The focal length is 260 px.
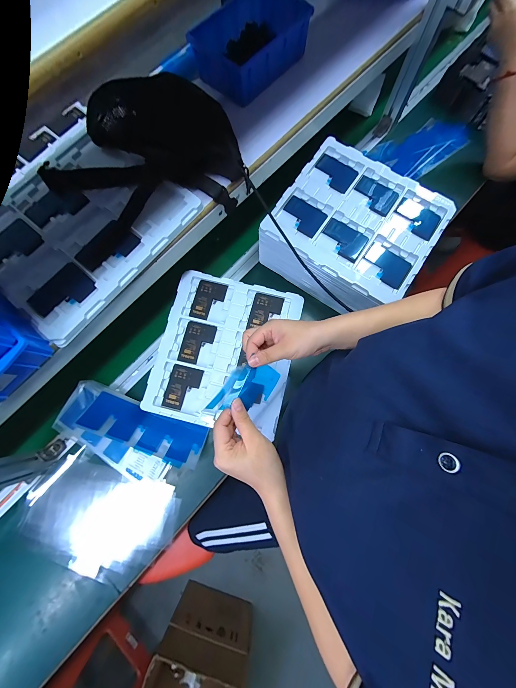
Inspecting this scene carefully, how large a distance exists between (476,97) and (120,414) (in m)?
1.204

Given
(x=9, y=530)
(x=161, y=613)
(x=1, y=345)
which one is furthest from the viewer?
(x=161, y=613)

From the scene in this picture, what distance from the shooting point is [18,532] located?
1.748 ft

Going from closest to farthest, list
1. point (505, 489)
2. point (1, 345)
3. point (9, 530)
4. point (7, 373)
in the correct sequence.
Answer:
1. point (505, 489)
2. point (1, 345)
3. point (7, 373)
4. point (9, 530)

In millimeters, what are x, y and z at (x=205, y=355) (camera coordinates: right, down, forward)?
(-113, 25, 555)

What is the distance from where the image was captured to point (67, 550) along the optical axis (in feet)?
1.741

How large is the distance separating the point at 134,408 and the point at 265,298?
0.380 meters

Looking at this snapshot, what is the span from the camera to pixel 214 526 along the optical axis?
1.871 ft

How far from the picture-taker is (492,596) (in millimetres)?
130

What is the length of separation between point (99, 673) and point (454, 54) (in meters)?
2.537

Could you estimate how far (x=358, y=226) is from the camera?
540 mm

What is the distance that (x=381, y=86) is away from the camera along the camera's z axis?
685 millimetres

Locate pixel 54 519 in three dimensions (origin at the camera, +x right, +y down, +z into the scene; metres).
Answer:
(-0.425, 0.366, 0.539)

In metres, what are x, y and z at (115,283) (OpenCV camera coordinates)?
(-0.221, -0.093, 0.401)

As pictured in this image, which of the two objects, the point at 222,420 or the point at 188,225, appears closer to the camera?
the point at 222,420

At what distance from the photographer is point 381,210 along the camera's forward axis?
553 millimetres

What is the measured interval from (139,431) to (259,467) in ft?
1.154

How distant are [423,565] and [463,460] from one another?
2.61 inches

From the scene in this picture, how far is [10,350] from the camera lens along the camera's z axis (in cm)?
32.7

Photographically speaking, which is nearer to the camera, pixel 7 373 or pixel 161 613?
pixel 7 373

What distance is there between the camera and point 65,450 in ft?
1.873

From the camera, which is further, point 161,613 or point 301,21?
point 161,613

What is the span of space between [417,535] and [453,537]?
0.76 inches
